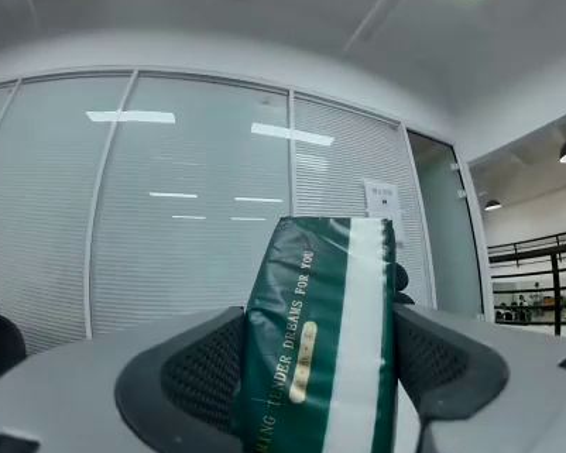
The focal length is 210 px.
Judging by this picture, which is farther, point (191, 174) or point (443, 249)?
point (443, 249)

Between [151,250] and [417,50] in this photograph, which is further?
[417,50]

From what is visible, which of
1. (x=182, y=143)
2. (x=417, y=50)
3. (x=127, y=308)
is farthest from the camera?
(x=417, y=50)

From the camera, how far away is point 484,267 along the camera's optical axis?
5.374ft

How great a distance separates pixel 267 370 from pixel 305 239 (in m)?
0.06

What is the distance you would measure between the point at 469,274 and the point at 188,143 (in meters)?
2.77

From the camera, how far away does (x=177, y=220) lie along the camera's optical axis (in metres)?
1.06

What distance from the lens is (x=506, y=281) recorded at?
1.59 metres

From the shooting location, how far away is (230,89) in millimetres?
1277

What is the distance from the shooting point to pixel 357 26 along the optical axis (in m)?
1.56

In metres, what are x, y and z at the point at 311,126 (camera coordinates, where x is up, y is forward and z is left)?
(0.704, 1.382, -0.185)

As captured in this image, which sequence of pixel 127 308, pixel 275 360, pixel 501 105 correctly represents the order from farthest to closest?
pixel 501 105, pixel 127 308, pixel 275 360

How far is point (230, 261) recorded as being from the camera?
1.09m

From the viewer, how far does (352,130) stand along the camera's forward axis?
1476 mm

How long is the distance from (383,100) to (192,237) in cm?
194.2

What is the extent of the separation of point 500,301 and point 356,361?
298.3 centimetres

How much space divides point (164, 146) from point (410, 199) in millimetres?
1751

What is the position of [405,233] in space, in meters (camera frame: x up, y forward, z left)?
(-0.065, 1.419, -0.907)

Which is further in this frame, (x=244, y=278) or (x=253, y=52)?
(x=253, y=52)

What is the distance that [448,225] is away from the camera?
194.9 centimetres

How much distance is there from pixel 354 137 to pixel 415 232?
882 mm

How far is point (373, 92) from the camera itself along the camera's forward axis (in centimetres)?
163.8

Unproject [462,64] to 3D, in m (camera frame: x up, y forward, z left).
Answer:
(2.107, 1.699, -2.264)
